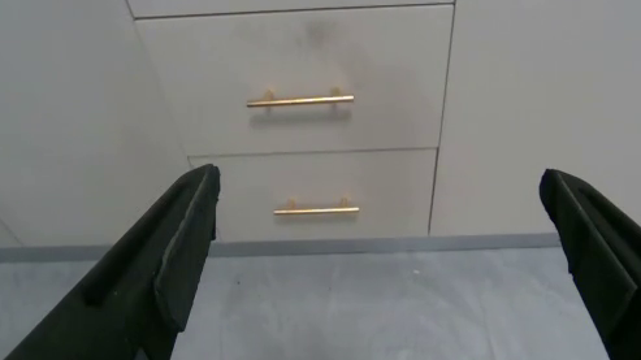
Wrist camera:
How much distance separates the camera from point 33,61?
59.8 centimeters
Need depth of point 183,133 from the camera.
66.5 centimeters
How far away from the viewer does point 304,303 sit?
78.9 centimeters
In this picture, how far from the camera is point 330,196?
74.1 centimeters
How far is point 540,291 from where the picture was taken?
74.8 centimeters
From where this photo was taken, how far away is point 545,272?
77.2 centimeters
I need to know if point 122,174 is closer than 50 centimeters to the camera.
no
